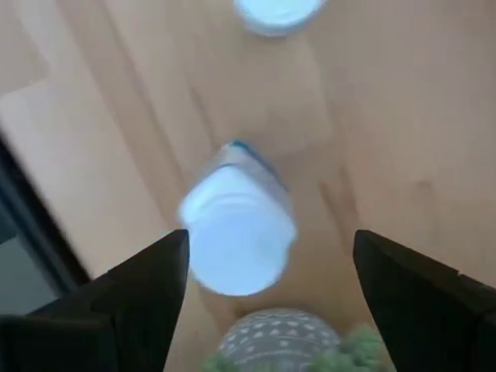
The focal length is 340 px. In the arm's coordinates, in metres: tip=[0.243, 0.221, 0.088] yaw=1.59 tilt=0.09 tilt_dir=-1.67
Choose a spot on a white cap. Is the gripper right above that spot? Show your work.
White cap: at (274, 17)
Where the gripper would land: (282, 231)
Error right in the picture ≈ -0.006 m
Error up in the picture ≈ 0.070 m
Picture right, in the arm's axes = (cos(yaw), sin(yaw)) = (cos(1.59), sin(1.59)) = (-0.019, 1.000)
Picture up, in the arm's axes = (-sin(yaw), cos(yaw)) = (-1.000, -0.019)
Move = error right × picture right + error up × picture up = -0.006 × (-0.019, 1.000) + 0.070 × (-1.000, -0.019) = (-0.070, -0.007) m
Goal = tip + move = (0.243, 0.221) + (-0.070, -0.007) = (0.173, 0.214) m
Length of the move = √((-0.070)² + (-0.007)²) = 0.070 m
Lined up (within 0.02 m)? 0.070 ≥ 0.02, so no
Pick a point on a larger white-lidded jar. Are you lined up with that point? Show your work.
Larger white-lidded jar: at (235, 208)
Where the gripper would land: (282, 231)
Error right in the picture ≈ -0.017 m
Error up in the picture ≈ 0.007 m
Picture right, in the arm's axes = (cos(yaw), sin(yaw)) = (cos(1.59), sin(1.59)) = (-0.019, 1.000)
Picture up, in the arm's axes = (-sin(yaw), cos(yaw)) = (-1.000, -0.019)
Move = error right × picture right + error up × picture up = -0.017 × (-0.019, 1.000) + 0.007 × (-1.000, -0.019) = (-0.007, -0.017) m
Goal = tip + move = (0.243, 0.221) + (-0.007, -0.017) = (0.236, 0.204) m
Length of the move = √((-0.007)² + (-0.017)²) = 0.018 m
Lined up (within 0.02 m)? 0.018 < 0.02, so yes
